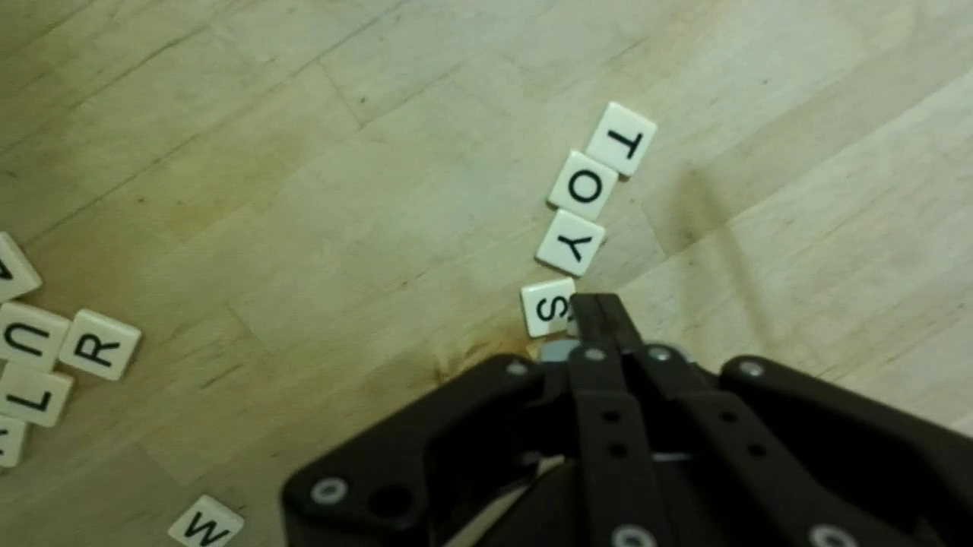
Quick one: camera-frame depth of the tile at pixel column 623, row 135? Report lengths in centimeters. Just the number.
18
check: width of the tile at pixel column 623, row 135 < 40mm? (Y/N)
Y
